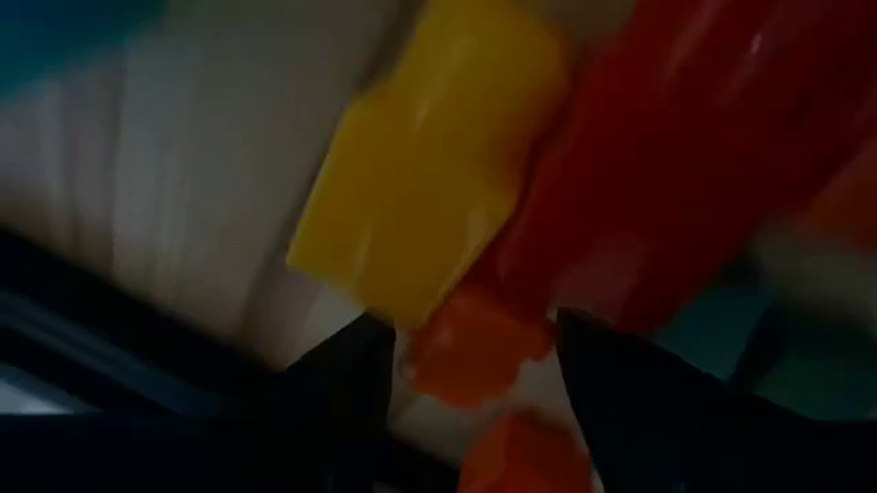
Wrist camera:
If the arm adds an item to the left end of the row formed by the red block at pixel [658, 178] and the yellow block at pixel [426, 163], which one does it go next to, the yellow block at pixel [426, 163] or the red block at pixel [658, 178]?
the yellow block

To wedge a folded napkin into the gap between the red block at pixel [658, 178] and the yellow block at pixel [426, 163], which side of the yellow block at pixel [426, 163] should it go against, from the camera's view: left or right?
right

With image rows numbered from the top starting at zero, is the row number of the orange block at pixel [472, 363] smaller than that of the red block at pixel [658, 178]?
no

